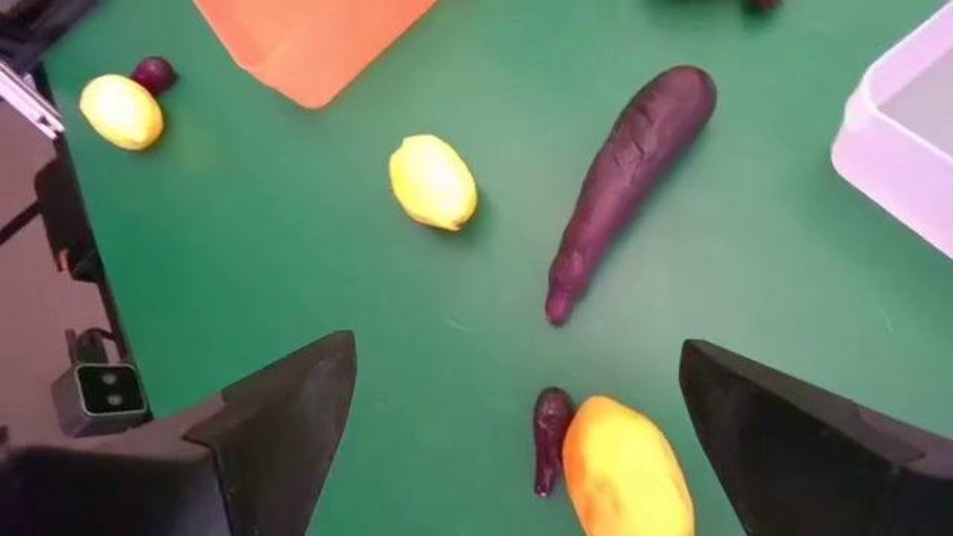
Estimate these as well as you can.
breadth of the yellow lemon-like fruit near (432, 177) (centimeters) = 6.4
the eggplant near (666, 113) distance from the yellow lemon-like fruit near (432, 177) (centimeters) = 13.7
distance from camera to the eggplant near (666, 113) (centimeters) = 26.2
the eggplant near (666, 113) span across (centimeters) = 3.3
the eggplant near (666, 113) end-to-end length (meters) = 0.142
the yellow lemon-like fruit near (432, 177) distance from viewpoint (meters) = 0.293
